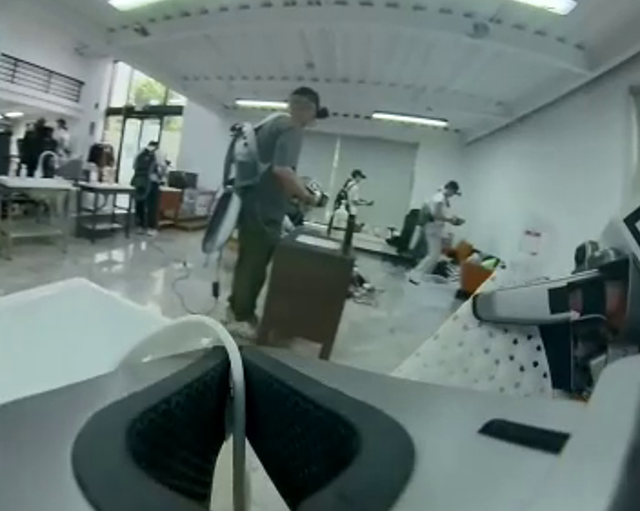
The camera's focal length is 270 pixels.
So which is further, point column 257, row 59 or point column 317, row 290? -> point column 257, row 59
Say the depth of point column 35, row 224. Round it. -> 2.1 metres
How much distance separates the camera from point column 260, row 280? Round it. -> 1.9 metres
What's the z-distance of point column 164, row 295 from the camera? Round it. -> 2.2 metres
